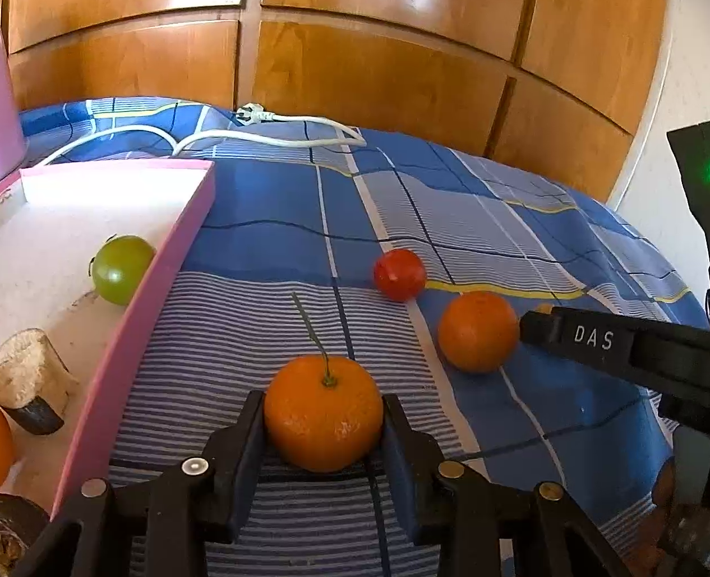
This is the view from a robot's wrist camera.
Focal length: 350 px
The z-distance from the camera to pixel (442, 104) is 17.8 in.
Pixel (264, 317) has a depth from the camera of 6.2 in.
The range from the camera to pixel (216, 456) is 3.0 in.
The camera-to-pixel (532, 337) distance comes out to 6.8 in.
